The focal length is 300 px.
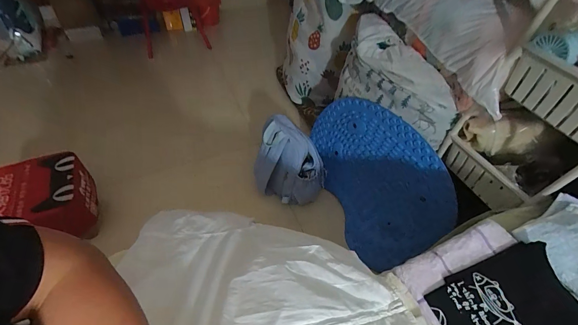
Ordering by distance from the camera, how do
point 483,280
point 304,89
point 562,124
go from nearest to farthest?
point 483,280, point 562,124, point 304,89

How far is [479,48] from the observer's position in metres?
0.699

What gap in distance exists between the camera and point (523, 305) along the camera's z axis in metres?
0.481

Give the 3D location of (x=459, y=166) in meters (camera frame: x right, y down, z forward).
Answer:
(0.498, 0.013, 0.873)

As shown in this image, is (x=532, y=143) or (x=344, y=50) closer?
(x=532, y=143)

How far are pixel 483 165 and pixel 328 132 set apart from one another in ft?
1.848

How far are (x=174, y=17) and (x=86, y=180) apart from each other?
1.260 metres

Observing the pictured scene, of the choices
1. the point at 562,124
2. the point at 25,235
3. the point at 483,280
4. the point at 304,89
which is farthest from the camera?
the point at 304,89

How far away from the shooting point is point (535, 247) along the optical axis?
20.60 inches

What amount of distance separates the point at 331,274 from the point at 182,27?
74.57 inches

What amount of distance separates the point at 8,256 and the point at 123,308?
0.325ft

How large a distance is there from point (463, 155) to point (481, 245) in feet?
1.202

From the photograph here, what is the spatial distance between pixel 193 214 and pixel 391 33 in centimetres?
85.0

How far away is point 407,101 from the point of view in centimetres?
87.2

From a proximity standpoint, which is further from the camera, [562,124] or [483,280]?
[562,124]

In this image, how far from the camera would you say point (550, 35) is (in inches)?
23.38

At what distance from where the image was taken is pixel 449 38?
77.0cm

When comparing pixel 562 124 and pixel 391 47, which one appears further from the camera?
pixel 391 47

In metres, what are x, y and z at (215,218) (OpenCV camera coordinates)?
(-0.142, 0.109, 0.575)

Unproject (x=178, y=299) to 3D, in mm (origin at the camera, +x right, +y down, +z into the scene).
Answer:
(-147, 182, 397)

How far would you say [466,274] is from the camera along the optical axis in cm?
52.3

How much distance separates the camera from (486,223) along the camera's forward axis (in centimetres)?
58.0

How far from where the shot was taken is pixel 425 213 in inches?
36.95
